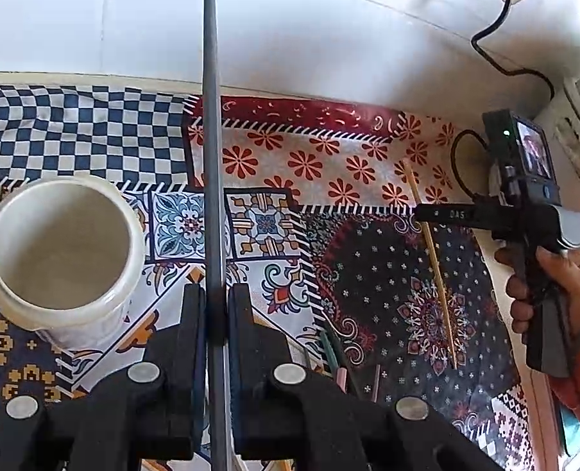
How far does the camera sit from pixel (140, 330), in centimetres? 26.7 centimetres.
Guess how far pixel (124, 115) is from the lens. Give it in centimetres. 34.3 centimetres.
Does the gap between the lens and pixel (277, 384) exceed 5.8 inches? No.
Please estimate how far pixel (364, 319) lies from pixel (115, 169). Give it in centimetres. 26.0 centimetres.
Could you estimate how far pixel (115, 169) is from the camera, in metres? 0.317 metres.
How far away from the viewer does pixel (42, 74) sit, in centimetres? 28.5 centimetres.
